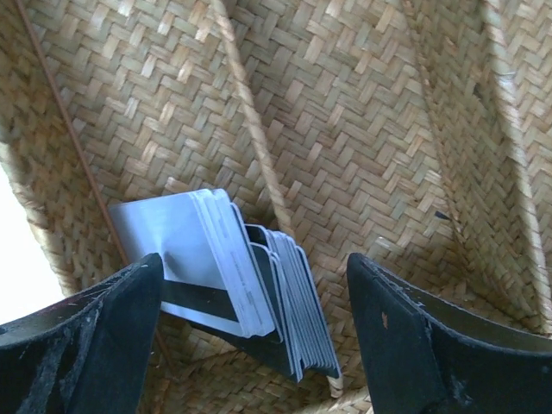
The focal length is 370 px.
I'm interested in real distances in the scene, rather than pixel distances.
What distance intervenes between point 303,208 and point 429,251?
7.3 cm

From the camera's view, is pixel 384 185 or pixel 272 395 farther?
pixel 384 185

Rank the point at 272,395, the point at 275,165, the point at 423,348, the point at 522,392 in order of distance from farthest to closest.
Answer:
1. the point at 275,165
2. the point at 272,395
3. the point at 423,348
4. the point at 522,392

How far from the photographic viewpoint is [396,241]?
20.0 centimetres

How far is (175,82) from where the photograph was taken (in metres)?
0.18

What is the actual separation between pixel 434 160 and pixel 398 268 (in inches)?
2.34

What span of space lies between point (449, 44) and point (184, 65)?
0.12 meters

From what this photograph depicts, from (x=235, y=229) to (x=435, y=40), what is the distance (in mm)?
123

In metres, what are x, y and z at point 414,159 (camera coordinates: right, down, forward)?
(0.071, -0.024, 0.193)

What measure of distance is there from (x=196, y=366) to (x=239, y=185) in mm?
100

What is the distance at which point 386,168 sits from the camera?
0.633 feet

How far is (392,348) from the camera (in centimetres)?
9.9

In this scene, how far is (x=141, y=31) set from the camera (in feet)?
0.57

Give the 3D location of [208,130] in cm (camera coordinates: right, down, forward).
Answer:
(-3.4, -3.8, 18.3)

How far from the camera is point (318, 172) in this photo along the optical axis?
0.19 m

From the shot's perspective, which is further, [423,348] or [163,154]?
[163,154]

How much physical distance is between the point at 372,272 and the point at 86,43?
163 millimetres

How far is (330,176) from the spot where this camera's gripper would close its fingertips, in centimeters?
6.7

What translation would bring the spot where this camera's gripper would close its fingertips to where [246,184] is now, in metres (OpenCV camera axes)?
(-0.007, -0.033, 0.040)

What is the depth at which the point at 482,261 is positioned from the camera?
0.18 meters

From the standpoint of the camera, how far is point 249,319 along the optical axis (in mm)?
133

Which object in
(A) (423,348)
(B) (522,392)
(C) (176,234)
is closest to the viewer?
(B) (522,392)

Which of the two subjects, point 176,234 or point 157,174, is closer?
point 176,234

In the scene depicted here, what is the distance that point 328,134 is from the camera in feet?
0.61

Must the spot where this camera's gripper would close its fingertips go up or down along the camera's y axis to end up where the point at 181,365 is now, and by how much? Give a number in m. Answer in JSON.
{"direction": "down", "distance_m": 0.064}

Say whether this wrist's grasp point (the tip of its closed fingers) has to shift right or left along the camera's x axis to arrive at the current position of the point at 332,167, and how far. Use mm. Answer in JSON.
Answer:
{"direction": "right", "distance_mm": 37}

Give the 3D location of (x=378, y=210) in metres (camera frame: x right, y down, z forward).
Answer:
(0.053, 0.002, 0.197)
